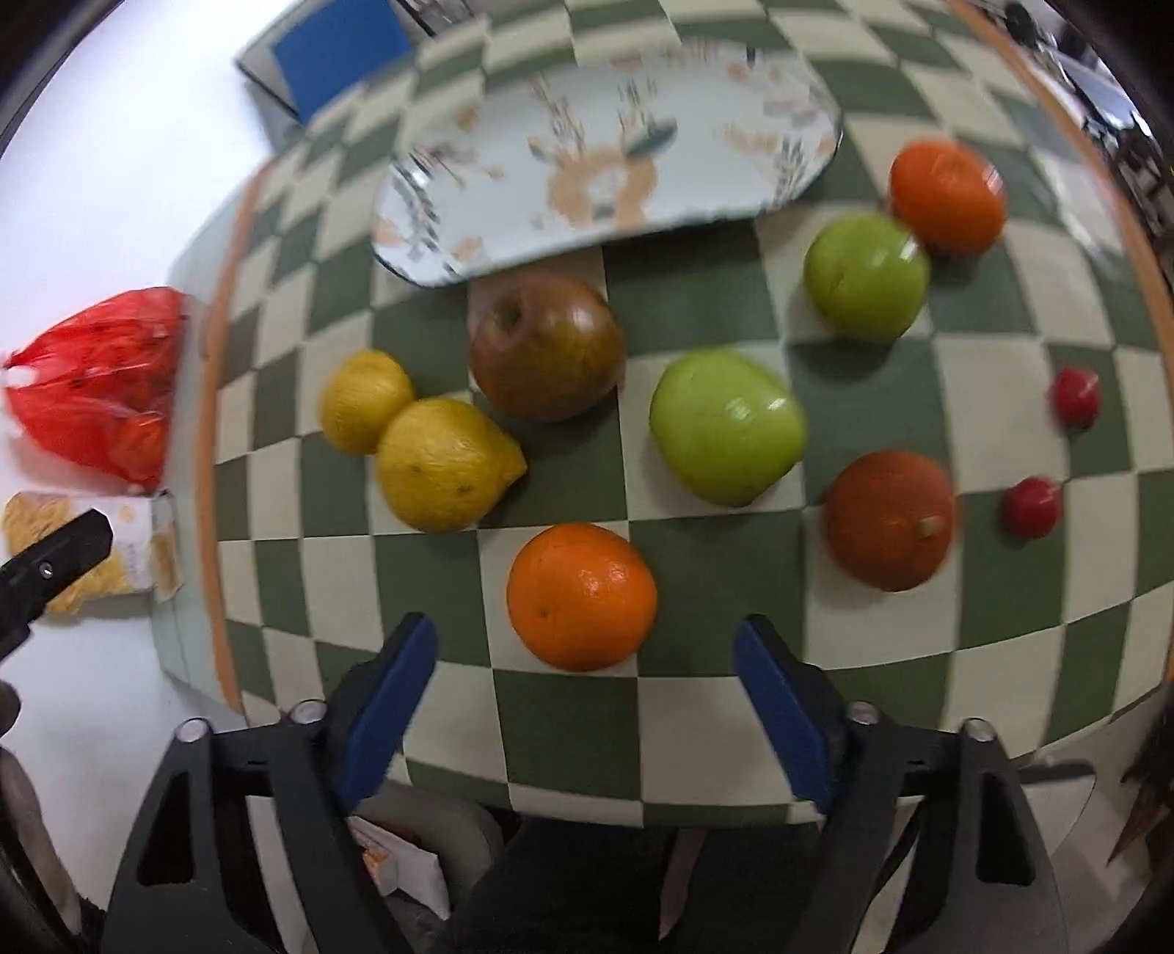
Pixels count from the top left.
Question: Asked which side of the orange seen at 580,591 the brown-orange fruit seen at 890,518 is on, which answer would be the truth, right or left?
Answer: Right.

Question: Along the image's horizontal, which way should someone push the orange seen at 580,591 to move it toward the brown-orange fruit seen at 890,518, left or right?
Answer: Right.

